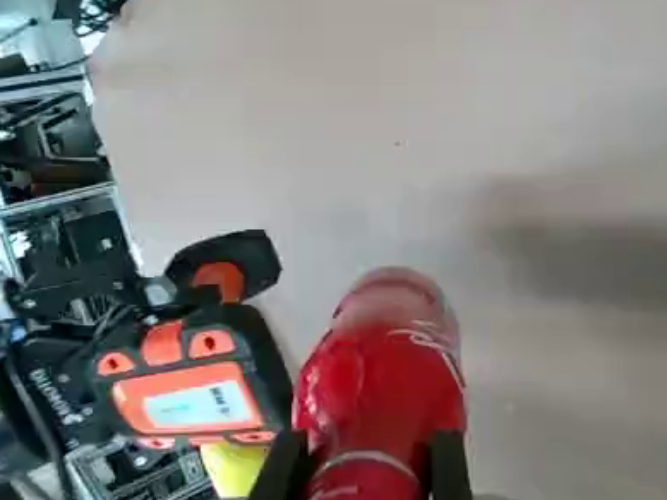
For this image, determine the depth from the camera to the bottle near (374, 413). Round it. I'd say 15 cm.
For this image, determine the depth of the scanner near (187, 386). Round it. I'd say 32 cm.
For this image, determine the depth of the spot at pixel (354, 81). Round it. I'd say 54 cm.
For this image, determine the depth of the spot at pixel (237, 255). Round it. I'd say 44 cm.
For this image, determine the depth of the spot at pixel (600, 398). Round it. I'd say 41 cm.
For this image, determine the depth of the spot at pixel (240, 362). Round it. I'd say 30 cm.
